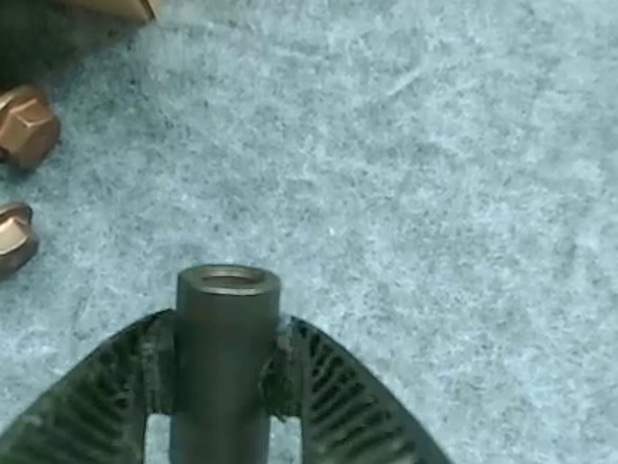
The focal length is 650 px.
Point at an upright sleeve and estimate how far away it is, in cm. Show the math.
Pixel: (224, 380)
Endpoints: (176, 371), (262, 377)
Size in pixels = sqrt((262 - 176)^2 + (377 - 371)^2) = 86 px
Real size ≈ 1.5 cm
Depth = focal length * real size / size in pixels = 650 * 1.5 / 86 = 11.3 cm
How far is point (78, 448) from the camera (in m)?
0.09
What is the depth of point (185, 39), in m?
0.16
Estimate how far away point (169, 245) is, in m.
0.16
